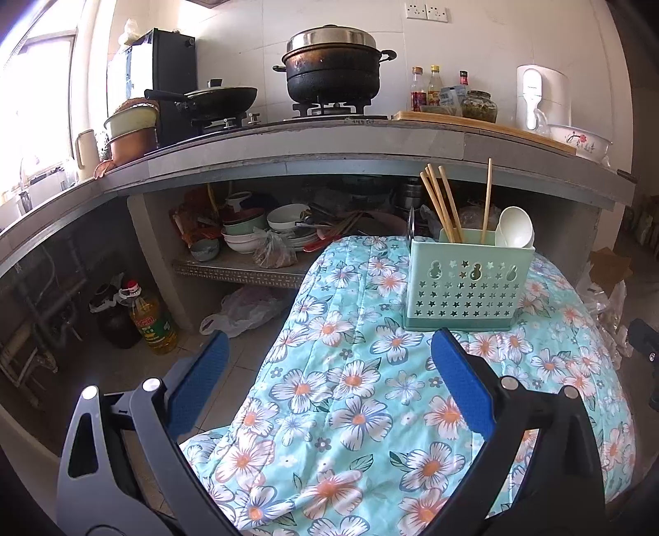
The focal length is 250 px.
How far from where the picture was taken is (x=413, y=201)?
90.8 centimetres

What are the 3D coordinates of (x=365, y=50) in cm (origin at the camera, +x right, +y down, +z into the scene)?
(9.0, -55.4, 48.7)

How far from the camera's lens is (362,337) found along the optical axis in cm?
34.5

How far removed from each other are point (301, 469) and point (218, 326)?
3.099 ft

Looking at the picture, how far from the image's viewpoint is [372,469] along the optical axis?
0.187 metres

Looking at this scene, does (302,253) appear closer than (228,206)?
Yes

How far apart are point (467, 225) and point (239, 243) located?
2.351 ft

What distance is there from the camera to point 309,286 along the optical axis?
18.91 inches

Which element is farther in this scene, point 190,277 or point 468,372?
point 190,277

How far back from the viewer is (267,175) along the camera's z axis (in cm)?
56.0

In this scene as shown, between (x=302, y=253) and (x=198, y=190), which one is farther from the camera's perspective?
(x=198, y=190)

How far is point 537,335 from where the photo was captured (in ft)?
0.966

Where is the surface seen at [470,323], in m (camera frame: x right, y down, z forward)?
(0.214, 0.095, 0.338)

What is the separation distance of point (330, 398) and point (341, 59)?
27.84 inches

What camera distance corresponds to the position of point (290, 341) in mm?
360

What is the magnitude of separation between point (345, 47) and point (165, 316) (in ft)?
3.854

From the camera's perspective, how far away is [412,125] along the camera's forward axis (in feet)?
1.326
